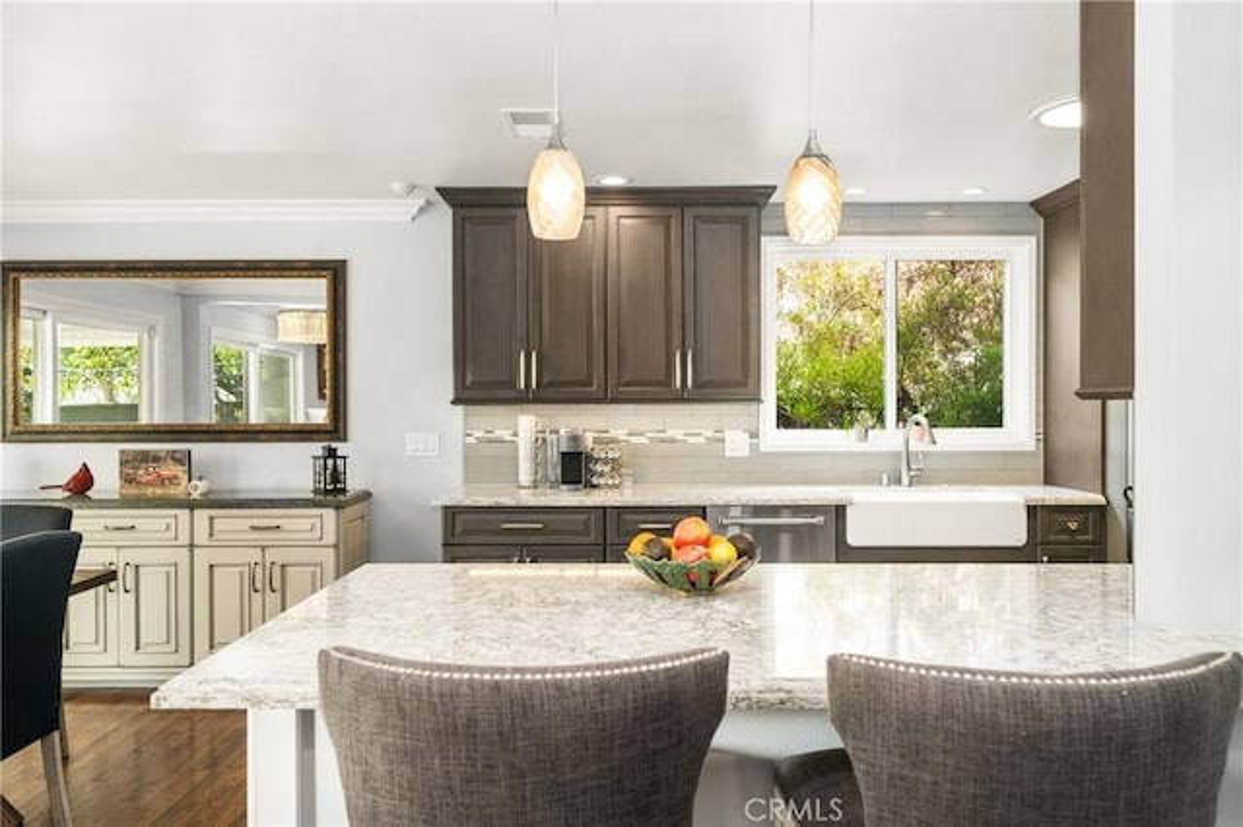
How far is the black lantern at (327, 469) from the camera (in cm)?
459.8
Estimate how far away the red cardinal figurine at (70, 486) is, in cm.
449.2
